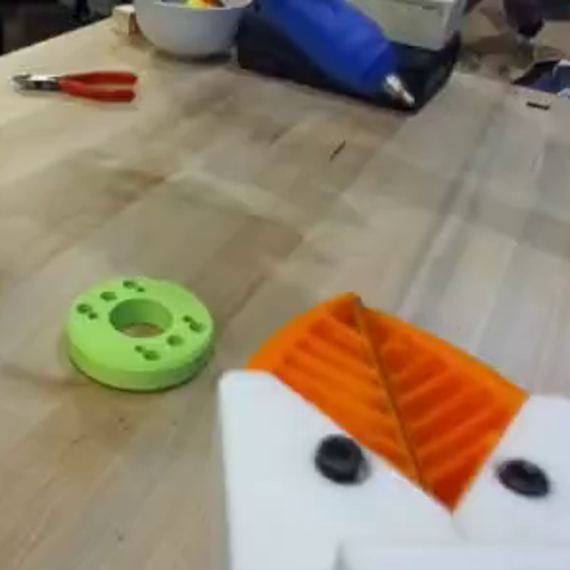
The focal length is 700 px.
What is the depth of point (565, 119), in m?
0.804
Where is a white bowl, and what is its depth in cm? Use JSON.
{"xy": [189, 31], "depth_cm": 82.5}
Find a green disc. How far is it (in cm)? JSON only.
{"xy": [139, 329], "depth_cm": 43.8}
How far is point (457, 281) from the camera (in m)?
0.516
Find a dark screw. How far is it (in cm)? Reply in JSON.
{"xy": [352, 473], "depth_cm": 11.0}
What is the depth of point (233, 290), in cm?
48.7
